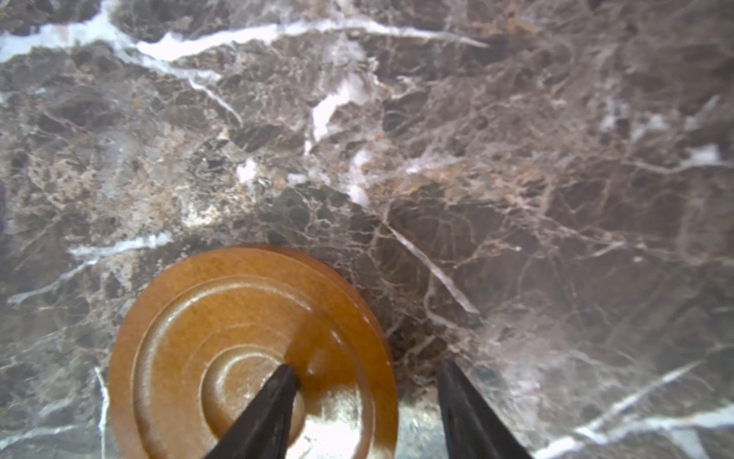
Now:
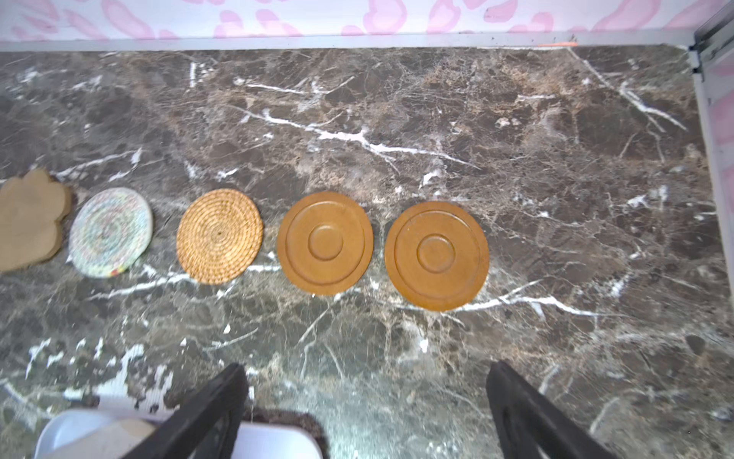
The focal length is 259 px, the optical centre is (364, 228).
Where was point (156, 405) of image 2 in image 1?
out of view
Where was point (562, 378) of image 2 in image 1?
out of view
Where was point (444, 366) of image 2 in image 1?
out of view
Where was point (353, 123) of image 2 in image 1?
out of view
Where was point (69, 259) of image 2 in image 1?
out of view
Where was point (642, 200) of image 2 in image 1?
out of view
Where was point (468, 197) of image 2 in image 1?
[457, 152]
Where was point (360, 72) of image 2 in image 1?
out of view
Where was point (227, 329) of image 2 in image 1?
out of view
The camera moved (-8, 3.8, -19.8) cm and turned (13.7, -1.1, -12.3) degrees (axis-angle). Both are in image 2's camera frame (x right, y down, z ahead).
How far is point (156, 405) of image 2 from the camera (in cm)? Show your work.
In image 1: out of view, so can't triangulate
Estimated depth ~ 28.1 cm
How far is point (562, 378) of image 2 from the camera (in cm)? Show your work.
In image 1: out of view, so can't triangulate
Estimated depth ~ 25.1 cm
